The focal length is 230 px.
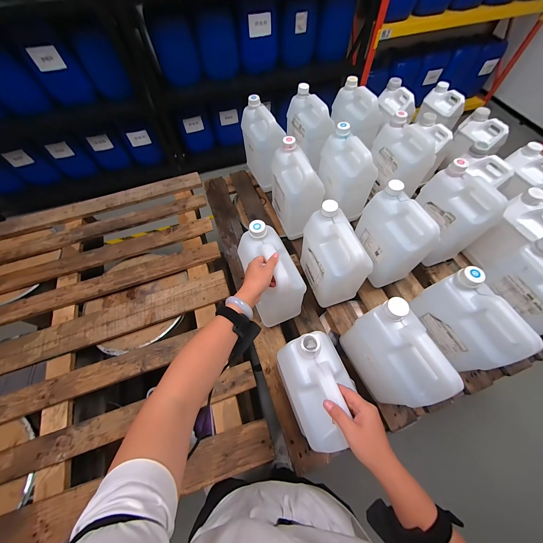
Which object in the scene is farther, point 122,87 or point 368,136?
point 122,87

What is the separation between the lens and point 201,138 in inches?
76.68

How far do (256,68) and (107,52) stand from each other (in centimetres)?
92.1

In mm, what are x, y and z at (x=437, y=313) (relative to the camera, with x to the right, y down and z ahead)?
(383, 97, 540)

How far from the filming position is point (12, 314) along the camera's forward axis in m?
0.82

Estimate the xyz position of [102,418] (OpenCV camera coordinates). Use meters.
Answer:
(-0.480, 0.418, 0.662)

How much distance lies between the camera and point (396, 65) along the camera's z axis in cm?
194.2

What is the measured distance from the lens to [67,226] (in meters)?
1.04

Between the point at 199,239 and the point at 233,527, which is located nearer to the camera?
the point at 233,527

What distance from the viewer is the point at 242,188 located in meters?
1.06

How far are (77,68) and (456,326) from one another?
2.29 metres

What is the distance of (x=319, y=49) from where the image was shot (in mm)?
1716

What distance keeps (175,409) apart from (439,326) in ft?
1.89

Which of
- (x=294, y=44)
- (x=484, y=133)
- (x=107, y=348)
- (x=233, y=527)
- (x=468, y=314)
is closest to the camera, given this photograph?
(x=233, y=527)

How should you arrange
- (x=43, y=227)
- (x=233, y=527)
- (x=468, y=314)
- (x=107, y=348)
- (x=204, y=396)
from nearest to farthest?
(x=233, y=527), (x=204, y=396), (x=468, y=314), (x=107, y=348), (x=43, y=227)

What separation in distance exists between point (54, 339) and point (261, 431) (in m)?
0.74

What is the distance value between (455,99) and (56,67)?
85.55 inches

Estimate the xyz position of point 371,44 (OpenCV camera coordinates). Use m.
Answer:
(0.718, -1.627, 1.676)

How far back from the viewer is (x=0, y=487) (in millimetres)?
607

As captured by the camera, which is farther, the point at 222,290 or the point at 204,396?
the point at 222,290

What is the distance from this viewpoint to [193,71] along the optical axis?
1615 millimetres

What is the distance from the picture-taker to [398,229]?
0.60m

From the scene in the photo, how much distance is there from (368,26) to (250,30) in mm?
822
